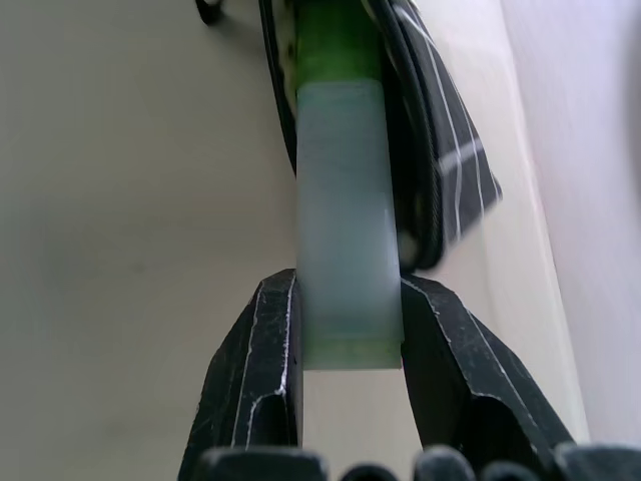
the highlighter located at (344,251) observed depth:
8.9 cm
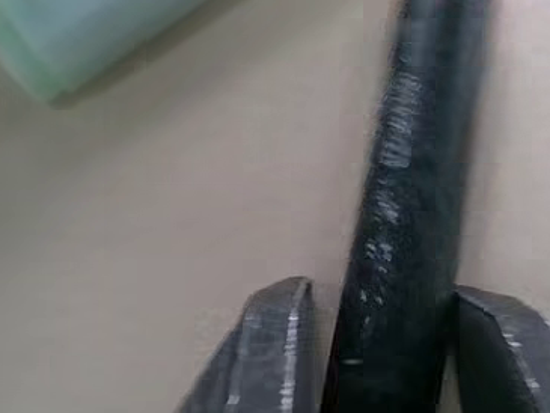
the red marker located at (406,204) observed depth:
9.0 cm
